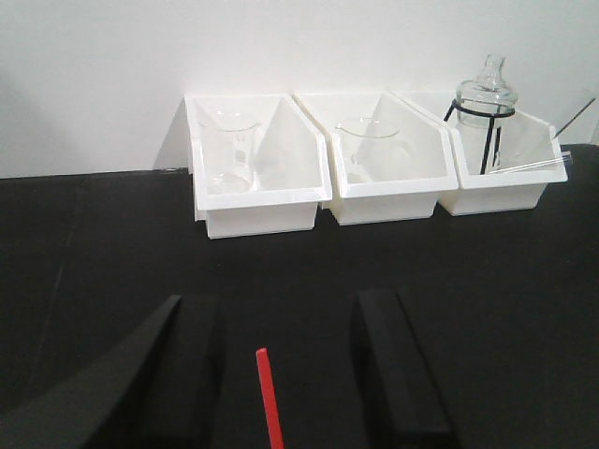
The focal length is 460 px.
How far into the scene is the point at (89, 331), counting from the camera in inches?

16.0 in

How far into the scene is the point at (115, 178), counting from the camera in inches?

26.4 in

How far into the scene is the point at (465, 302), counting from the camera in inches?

18.3 in

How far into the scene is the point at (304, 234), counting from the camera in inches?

22.1 in

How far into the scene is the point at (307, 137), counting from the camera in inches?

22.5 in

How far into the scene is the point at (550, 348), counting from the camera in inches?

16.4 in

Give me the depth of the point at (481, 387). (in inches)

14.7 in

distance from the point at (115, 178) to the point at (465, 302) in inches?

19.4 in

